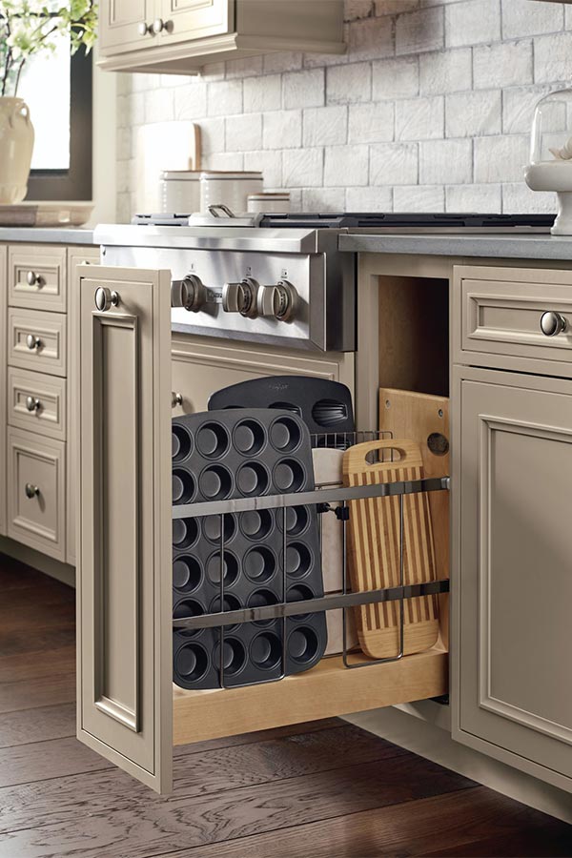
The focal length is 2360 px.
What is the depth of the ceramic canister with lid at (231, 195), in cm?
513.7
